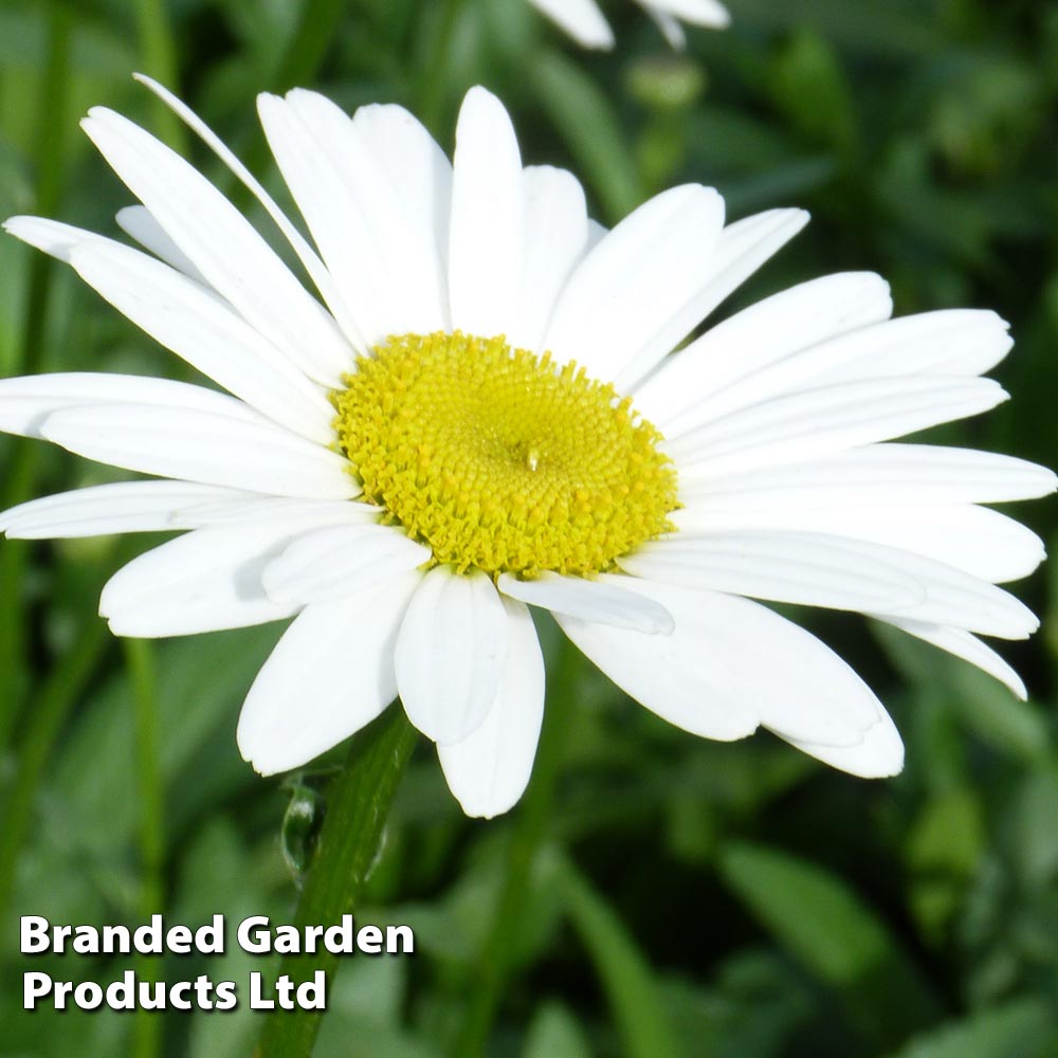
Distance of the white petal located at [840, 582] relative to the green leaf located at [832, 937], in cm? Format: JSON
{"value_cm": 10.7}

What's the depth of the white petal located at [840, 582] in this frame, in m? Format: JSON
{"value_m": 0.162}

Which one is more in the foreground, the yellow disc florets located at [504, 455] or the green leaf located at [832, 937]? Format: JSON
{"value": "yellow disc florets"}

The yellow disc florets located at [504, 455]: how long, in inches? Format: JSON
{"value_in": 1.1}

